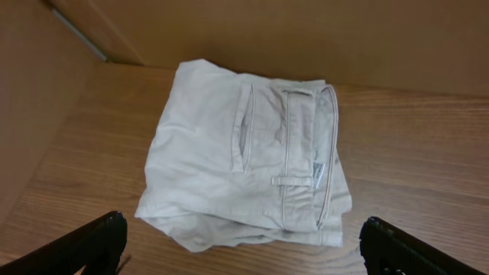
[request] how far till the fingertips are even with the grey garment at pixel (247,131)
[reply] About 27 centimetres
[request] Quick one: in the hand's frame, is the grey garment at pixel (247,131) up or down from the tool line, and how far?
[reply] 8 centimetres down
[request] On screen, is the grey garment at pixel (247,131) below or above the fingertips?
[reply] Above
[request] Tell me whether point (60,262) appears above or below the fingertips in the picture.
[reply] Below
